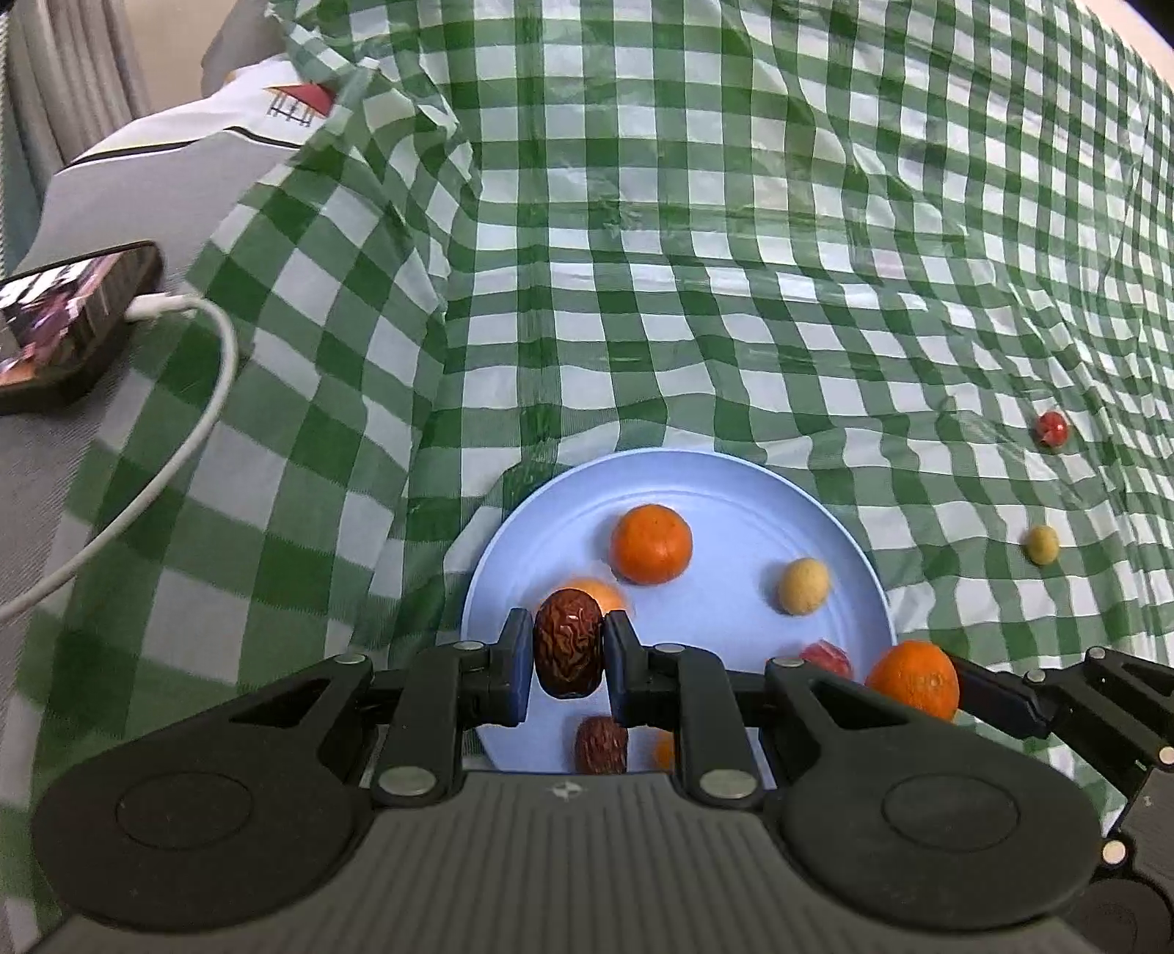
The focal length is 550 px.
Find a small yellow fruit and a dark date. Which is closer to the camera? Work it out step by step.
Small yellow fruit: pixel (805, 584), depth ≈ 24.2 cm
Dark date: pixel (569, 624), depth ≈ 13.4 cm
Compare the depths: 13.4 < 24.2
Answer: dark date
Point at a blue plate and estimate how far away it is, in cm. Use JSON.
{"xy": [752, 521], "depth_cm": 27.3}
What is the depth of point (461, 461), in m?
0.295
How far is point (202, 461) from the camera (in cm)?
16.1
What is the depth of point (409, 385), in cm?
28.2
